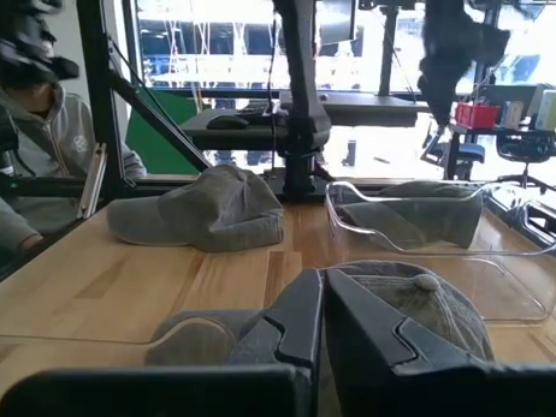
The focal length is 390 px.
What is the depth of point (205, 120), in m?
1.402
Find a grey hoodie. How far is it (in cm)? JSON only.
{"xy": [6, 220], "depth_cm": 104.2}
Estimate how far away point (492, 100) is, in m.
2.943
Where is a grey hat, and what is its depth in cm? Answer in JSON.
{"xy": [217, 215], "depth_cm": 55.9}
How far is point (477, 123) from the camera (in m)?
2.934
